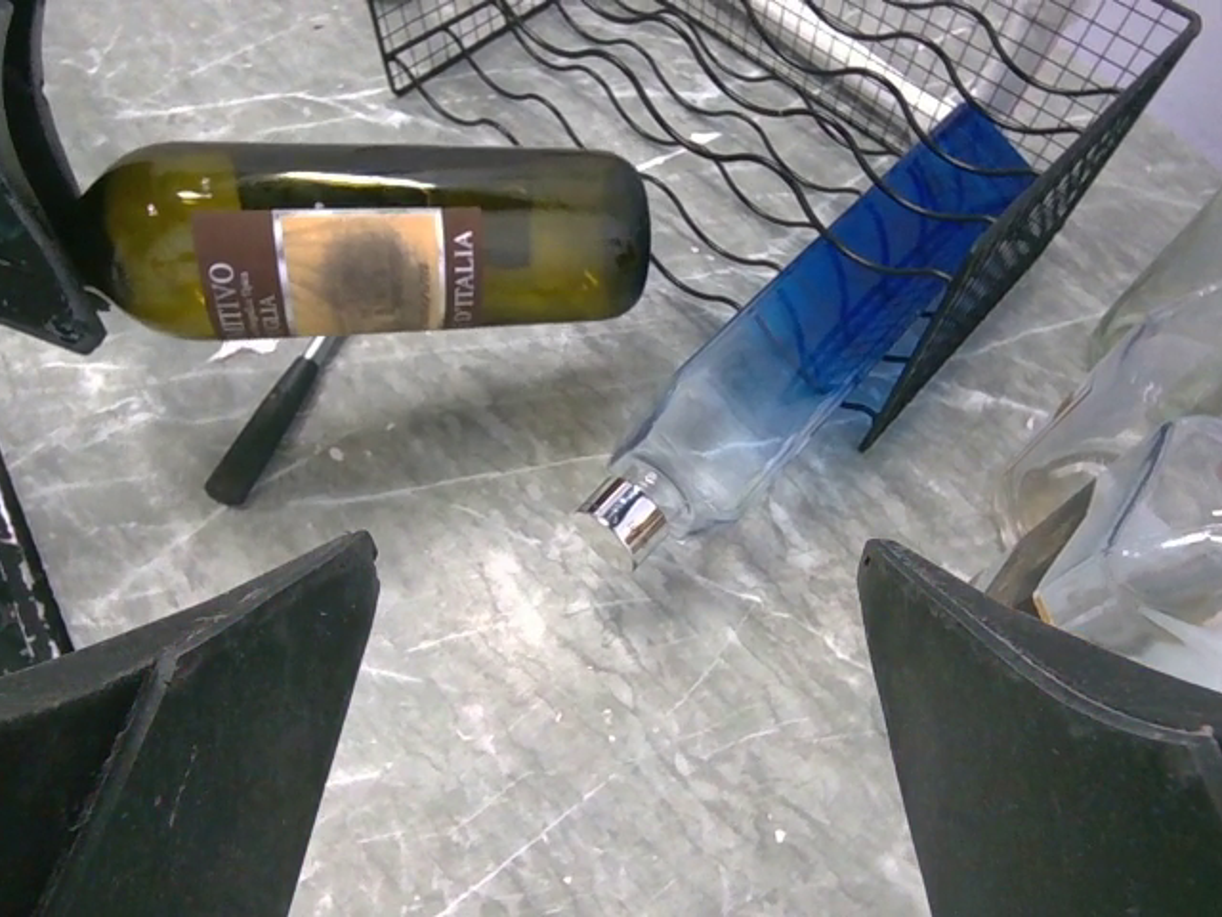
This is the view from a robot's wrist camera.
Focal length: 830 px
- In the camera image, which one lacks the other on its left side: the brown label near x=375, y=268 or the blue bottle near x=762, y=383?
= the brown label
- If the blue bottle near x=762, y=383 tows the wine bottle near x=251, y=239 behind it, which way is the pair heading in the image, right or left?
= right
